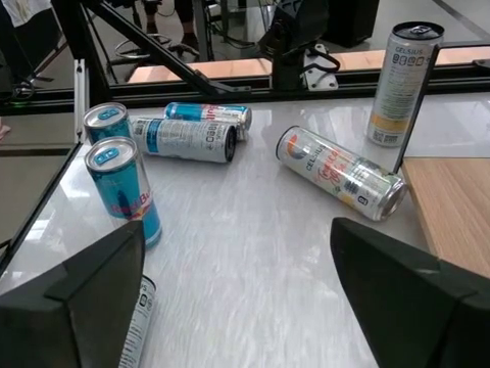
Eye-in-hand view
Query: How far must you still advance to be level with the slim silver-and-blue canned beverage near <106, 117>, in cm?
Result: 28.3 centimeters
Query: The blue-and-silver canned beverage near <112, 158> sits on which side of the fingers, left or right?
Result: left
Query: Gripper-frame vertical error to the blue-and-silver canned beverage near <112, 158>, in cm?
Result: 3.6 centimeters down
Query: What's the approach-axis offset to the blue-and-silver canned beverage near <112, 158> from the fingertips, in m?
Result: 0.210 meters
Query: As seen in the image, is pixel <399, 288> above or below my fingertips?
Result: below
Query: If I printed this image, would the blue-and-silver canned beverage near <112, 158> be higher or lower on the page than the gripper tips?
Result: higher
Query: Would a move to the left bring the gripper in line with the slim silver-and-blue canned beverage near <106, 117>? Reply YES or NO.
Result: YES
